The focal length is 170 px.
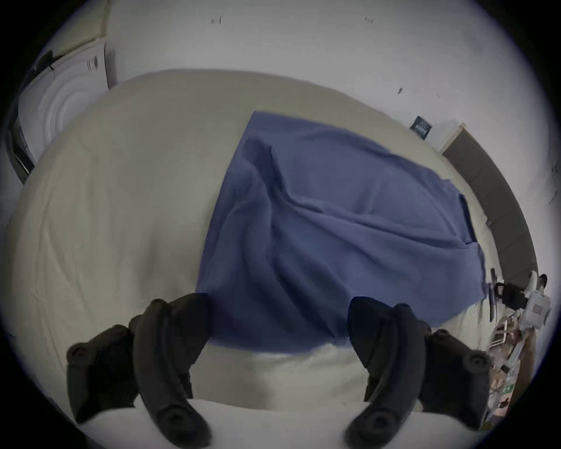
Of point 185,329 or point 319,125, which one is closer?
point 185,329

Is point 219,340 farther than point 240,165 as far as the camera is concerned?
No

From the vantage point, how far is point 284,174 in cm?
17.5

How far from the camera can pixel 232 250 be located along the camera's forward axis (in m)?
0.128

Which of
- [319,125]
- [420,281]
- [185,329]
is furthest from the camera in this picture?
[319,125]

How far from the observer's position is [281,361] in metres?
0.097

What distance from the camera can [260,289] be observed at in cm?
12.0

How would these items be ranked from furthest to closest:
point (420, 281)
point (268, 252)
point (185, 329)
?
point (420, 281), point (268, 252), point (185, 329)

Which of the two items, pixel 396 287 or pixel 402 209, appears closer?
pixel 396 287

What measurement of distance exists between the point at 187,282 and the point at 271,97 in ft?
1.321

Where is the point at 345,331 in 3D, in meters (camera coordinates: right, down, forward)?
(0.054, 0.089, 0.114)

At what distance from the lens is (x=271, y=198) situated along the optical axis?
6.29 inches

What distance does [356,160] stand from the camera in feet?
0.790

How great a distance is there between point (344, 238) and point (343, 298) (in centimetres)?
5.8

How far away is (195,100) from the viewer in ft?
0.811

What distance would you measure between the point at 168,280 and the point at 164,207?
0.068 m

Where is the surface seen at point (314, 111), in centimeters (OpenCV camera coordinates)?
(7.6, -26.0, 31.7)

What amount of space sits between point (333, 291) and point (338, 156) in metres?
0.197

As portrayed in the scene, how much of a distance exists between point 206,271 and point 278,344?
0.253 feet

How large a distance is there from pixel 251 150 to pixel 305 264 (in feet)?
0.481

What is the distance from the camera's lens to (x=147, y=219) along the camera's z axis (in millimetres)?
121

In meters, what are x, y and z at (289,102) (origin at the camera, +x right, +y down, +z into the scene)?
(0.019, -0.281, 0.314)

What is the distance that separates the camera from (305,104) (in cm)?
33.4
